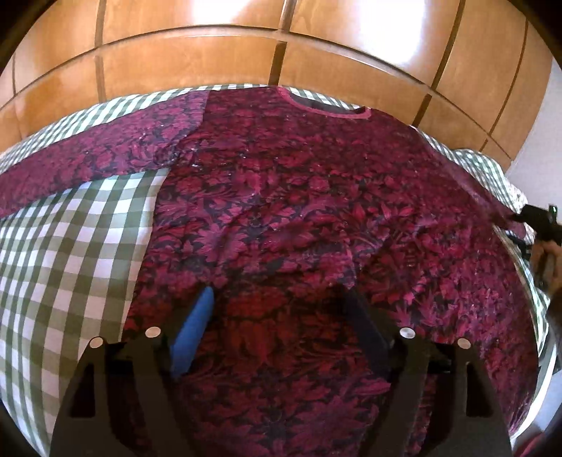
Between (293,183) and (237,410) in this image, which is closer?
(237,410)

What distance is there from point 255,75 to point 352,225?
35.1 centimetres

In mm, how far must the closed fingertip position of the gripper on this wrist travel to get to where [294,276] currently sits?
20

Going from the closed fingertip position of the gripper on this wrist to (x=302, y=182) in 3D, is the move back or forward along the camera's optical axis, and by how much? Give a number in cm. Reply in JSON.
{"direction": "forward", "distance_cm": 3.4}

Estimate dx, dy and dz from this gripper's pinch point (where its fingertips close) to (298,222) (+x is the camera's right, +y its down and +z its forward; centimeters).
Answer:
(1.1, -4.3, 0.9)

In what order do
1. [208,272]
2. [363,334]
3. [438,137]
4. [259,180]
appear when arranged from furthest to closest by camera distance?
[438,137], [259,180], [208,272], [363,334]

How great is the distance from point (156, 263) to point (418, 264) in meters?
0.17

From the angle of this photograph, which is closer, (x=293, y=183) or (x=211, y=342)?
(x=211, y=342)

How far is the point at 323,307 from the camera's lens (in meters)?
0.11

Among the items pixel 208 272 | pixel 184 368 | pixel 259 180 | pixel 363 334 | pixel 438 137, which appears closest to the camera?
pixel 184 368

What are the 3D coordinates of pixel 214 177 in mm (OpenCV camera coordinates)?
(-50, -42, 149)

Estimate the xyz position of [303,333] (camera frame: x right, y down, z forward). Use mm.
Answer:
(10, 48, 97)

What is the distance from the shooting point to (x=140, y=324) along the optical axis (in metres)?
0.09

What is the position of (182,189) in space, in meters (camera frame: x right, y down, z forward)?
(-0.070, -0.031, 0.137)

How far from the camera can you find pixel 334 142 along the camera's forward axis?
0.22 metres

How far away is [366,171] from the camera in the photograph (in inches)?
7.59

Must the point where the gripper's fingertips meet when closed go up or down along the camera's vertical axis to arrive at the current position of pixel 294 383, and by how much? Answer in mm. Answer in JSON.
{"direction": "down", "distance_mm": 32}

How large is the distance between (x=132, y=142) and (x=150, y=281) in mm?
148

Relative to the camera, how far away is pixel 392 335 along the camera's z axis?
7.0 centimetres

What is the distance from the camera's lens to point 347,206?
0.16 m

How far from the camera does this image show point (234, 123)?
0.670ft

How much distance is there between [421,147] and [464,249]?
7.65 inches

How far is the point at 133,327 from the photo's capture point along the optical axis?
0.08m

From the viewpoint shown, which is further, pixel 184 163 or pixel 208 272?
pixel 184 163

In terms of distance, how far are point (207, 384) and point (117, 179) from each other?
0.621ft

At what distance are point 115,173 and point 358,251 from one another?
0.712 feet

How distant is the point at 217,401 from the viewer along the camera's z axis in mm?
69
